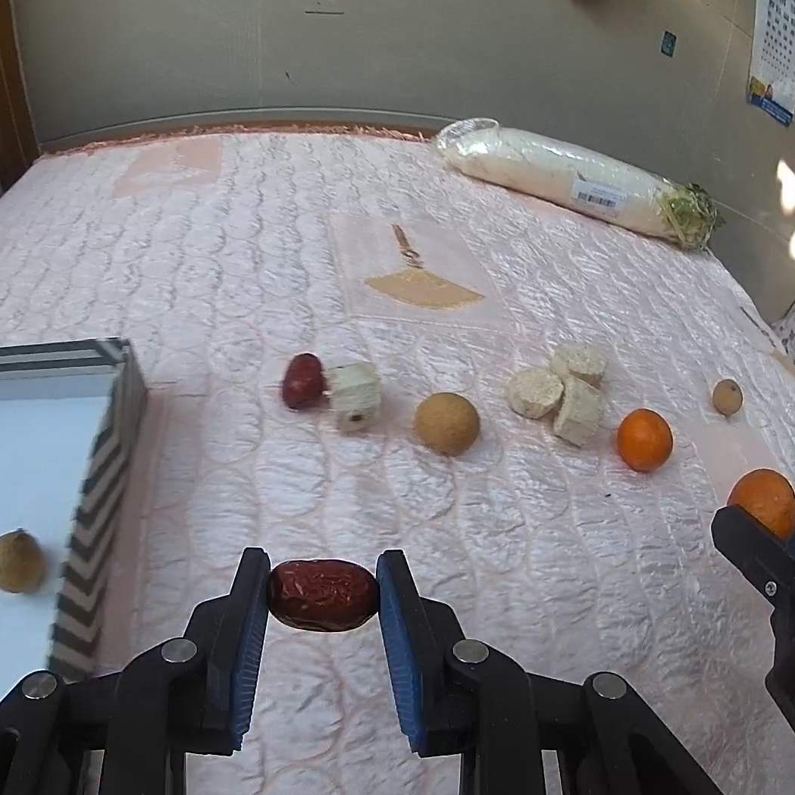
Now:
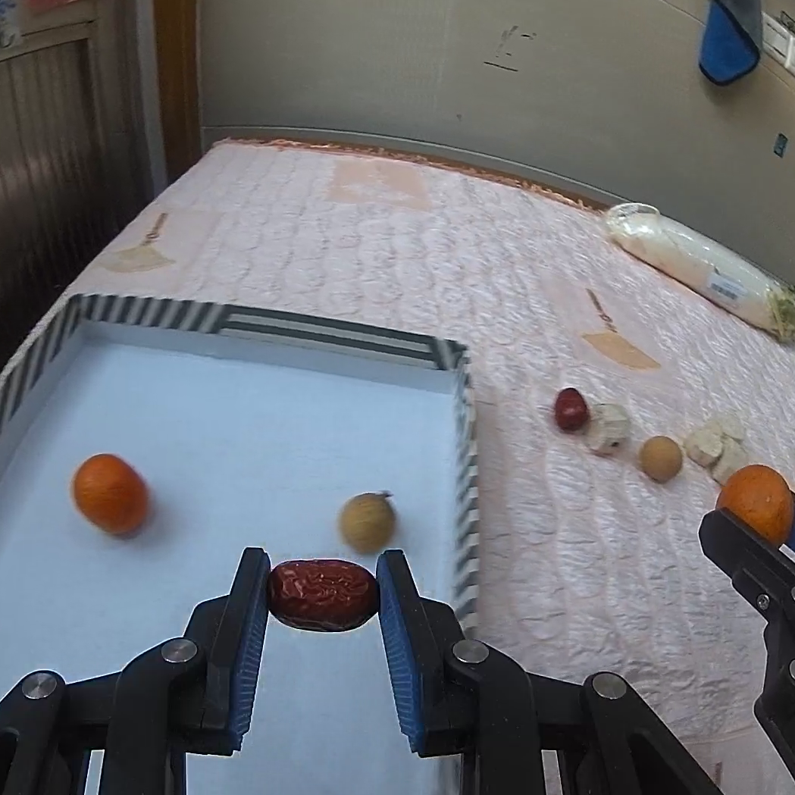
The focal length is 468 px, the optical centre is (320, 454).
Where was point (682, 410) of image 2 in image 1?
[510, 349]
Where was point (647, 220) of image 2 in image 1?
[484, 136]
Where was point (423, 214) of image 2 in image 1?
[205, 187]
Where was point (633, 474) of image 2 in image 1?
[404, 450]
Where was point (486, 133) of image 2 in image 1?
[320, 85]
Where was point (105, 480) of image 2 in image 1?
out of view
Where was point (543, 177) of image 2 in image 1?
[388, 118]
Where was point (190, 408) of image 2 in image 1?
out of view
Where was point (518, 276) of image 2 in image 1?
[297, 230]
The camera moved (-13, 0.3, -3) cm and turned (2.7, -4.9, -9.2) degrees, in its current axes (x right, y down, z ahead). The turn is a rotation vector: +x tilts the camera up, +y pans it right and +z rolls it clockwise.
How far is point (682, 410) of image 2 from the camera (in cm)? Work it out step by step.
Same point in image 1: (510, 349)
Lens distortion: too large to triangulate
Depth ≈ 26.7 cm
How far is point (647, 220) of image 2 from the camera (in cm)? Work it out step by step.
Same point in image 1: (484, 136)
Lens distortion: too large to triangulate
Depth ≈ 36.9 cm
